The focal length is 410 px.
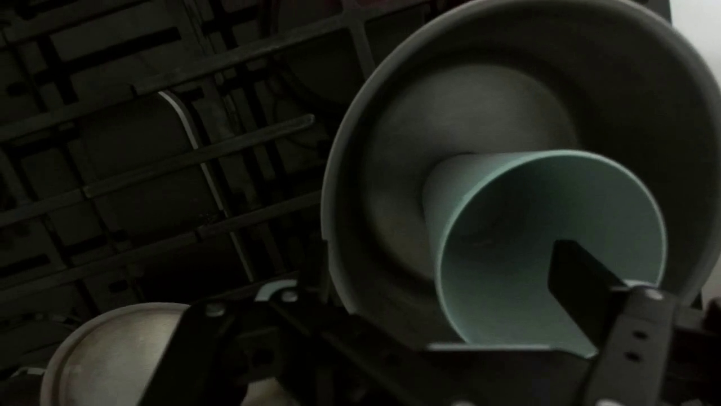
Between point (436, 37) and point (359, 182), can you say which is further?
point (359, 182)

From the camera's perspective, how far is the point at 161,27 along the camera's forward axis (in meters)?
0.283

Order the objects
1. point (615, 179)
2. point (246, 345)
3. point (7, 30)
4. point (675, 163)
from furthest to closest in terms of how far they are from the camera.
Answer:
point (7, 30) → point (675, 163) → point (615, 179) → point (246, 345)

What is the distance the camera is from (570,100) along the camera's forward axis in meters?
0.262

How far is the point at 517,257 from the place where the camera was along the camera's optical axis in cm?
25.0

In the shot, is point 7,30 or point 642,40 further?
point 7,30

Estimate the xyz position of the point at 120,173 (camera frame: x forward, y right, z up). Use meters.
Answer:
(0.306, -0.180, 0.023)

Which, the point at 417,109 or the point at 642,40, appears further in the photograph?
the point at 417,109

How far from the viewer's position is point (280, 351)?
0.380 ft

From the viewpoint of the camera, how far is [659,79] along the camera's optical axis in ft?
0.632

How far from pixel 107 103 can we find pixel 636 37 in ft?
0.965

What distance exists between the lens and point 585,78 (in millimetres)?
235

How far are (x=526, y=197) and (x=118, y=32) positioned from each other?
0.295 meters

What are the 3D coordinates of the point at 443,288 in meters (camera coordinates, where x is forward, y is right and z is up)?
(0.169, 0.033, -0.034)

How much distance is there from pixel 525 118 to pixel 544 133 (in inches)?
0.69

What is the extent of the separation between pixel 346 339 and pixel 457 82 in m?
0.217

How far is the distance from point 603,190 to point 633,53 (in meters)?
0.069

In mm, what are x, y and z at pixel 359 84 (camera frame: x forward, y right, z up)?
(285, -2, 83)

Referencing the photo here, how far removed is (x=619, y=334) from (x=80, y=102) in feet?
1.011

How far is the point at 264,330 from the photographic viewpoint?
11.1 cm

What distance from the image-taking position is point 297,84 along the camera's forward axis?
11.32 inches

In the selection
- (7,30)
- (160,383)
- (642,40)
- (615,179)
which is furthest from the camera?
(7,30)

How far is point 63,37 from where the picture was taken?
282 millimetres
